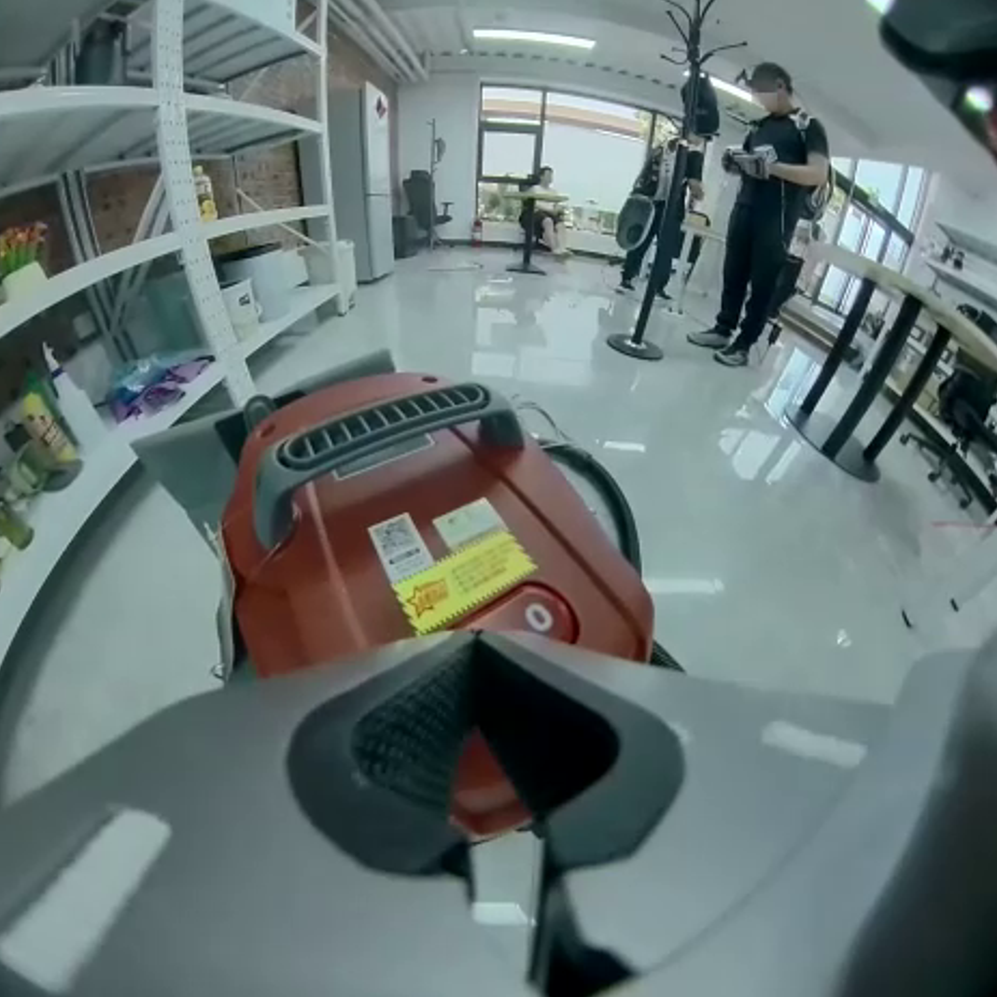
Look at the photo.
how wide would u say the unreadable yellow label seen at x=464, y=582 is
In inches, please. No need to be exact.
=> Close to 1 in.
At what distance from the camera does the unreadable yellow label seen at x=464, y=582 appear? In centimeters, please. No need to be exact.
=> Its depth is about 13 cm.
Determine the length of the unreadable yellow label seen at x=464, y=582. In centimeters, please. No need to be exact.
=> Maybe 5 cm.
